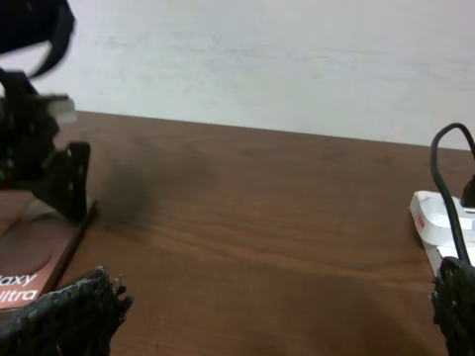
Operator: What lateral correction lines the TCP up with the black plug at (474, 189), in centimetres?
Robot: 21.4 cm to the right
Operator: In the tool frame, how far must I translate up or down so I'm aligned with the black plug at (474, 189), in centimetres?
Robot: 7.8 cm down
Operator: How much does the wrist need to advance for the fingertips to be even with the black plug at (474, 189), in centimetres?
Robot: 22.4 cm
